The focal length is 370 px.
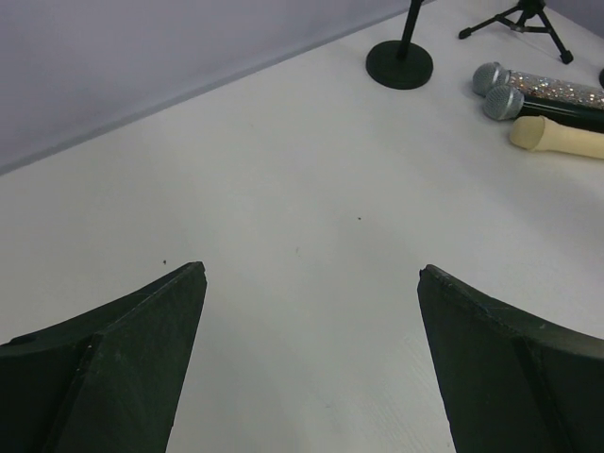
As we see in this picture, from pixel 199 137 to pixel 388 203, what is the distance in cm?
29.0

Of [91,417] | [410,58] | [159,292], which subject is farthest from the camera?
[410,58]

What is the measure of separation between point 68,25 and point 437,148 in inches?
20.19

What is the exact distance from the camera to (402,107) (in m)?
0.58

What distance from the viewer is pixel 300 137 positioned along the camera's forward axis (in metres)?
0.55

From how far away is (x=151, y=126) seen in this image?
21.71 inches

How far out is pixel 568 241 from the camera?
1.530ft

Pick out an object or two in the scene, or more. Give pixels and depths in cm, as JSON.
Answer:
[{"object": "small black tripod", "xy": [524, 14], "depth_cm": 64.9}, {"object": "black round-based stand", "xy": [399, 64], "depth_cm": 61.5}]

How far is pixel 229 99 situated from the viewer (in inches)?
23.05

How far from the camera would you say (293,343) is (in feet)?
1.30

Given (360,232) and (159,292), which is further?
(360,232)

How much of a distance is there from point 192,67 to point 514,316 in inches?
24.24

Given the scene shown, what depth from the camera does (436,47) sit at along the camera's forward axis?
667mm

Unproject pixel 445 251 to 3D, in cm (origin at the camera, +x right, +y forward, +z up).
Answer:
(17.2, 45.5, -3.0)

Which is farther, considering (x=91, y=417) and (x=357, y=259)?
(x=357, y=259)

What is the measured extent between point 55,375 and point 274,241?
0.39 m

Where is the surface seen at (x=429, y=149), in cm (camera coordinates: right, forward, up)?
(18.1, 54.0, 11.4)

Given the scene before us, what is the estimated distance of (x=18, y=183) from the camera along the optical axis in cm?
49.4
